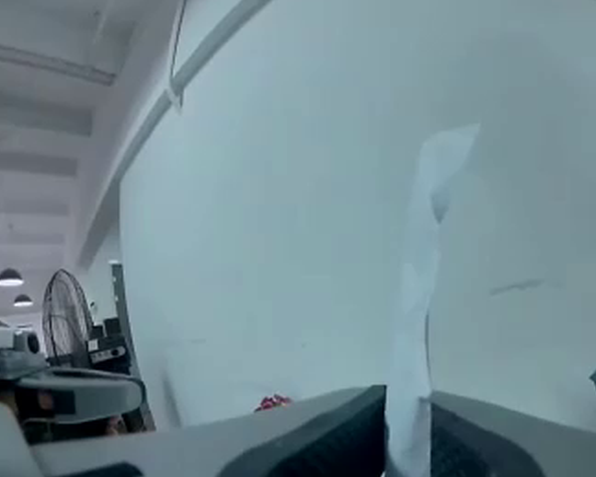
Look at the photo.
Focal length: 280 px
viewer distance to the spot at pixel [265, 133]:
780 millimeters
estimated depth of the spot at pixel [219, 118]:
970 millimeters
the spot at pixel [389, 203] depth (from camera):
504 millimeters
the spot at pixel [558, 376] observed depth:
267 millimeters
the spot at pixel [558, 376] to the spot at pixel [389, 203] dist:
423 millimeters
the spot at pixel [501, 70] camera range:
358 millimeters
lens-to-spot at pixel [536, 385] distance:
290 millimeters
